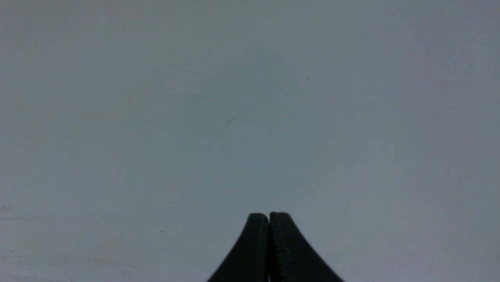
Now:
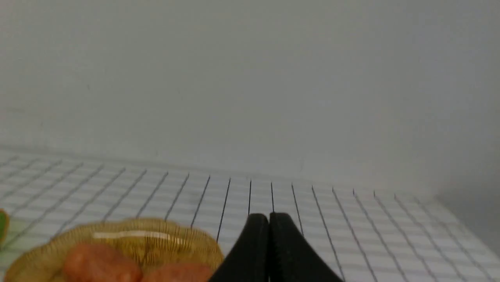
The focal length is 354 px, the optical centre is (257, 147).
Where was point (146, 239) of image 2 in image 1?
out of view
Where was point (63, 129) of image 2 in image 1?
out of view
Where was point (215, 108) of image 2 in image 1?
hidden
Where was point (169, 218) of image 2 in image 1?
out of view
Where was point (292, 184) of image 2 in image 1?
out of view
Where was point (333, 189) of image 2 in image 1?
out of view
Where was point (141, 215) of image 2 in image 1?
out of view
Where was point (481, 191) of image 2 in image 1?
out of view
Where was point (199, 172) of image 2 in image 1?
out of view
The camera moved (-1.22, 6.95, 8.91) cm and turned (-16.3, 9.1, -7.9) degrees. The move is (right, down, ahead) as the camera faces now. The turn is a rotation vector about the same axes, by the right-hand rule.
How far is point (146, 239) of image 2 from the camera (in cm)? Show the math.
Match in image 1: out of view, so can't triangulate
Estimated depth ~ 49.5 cm
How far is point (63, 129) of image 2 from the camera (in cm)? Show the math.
Match in image 1: out of view, so can't triangulate
Estimated depth ~ 77.7 cm
